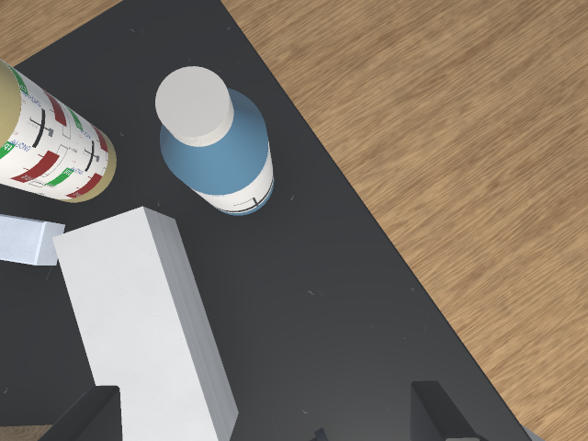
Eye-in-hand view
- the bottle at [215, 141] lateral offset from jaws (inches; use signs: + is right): -1.0
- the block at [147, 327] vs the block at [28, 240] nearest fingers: block at [147, 327]
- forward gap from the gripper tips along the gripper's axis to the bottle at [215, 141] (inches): 2.3
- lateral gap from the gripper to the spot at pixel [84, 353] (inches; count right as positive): -5.8
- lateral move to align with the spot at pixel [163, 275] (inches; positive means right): -2.7
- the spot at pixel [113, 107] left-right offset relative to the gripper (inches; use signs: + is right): -5.3
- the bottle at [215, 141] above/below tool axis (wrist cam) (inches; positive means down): -3.5
